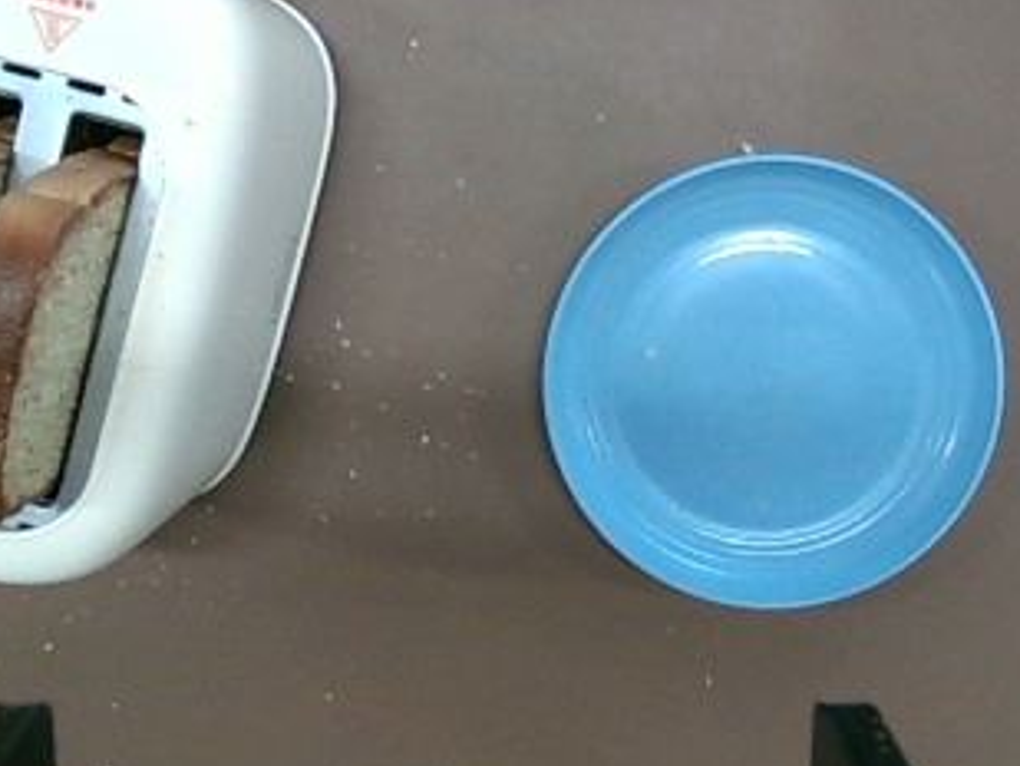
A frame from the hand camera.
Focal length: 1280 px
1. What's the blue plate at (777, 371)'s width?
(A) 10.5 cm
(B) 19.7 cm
B
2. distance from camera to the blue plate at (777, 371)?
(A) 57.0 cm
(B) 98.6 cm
A
